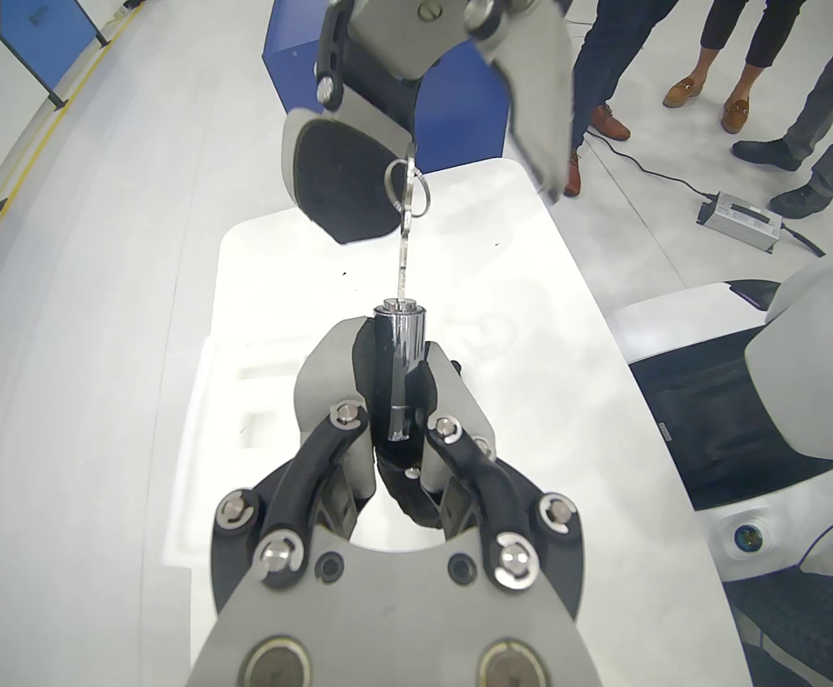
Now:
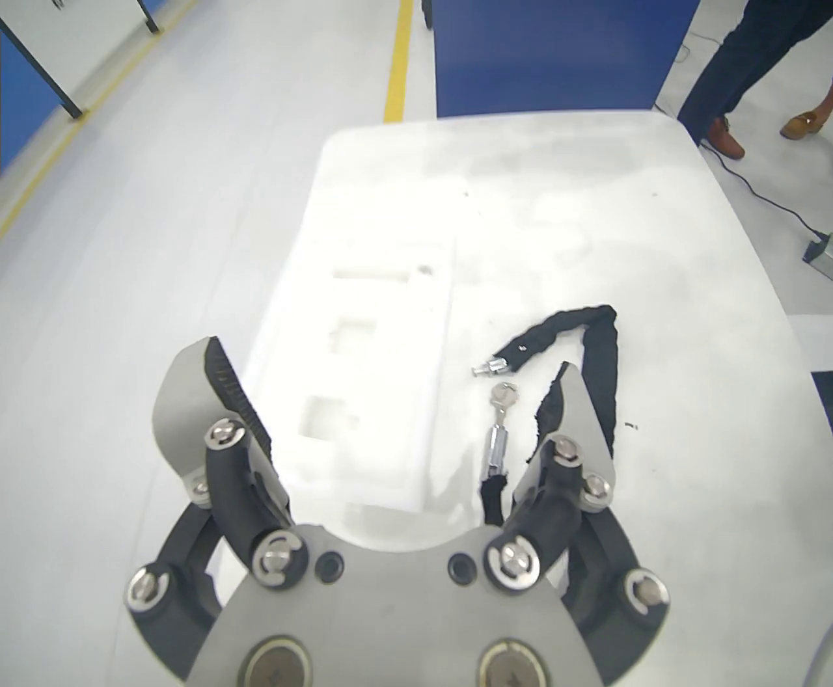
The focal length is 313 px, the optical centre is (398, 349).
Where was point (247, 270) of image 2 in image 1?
[192, 337]
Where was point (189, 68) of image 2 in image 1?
[101, 139]
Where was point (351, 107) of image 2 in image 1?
[264, 155]
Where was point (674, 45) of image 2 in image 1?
[504, 95]
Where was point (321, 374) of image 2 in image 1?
[238, 468]
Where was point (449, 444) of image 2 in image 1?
hidden
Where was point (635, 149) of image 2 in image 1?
[481, 202]
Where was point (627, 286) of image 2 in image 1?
[477, 335]
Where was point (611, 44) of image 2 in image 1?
[448, 109]
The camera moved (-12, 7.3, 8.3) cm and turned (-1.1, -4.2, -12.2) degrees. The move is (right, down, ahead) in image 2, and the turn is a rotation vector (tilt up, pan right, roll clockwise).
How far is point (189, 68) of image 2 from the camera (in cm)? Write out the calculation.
Match in image 1: (101, 139)
Lens distortion: too large to triangulate
Estimated depth ≈ 214.0 cm
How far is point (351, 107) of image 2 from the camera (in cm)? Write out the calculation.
Match in image 1: (264, 155)
Lens distortion: too large to triangulate
Estimated depth ≈ 162.6 cm
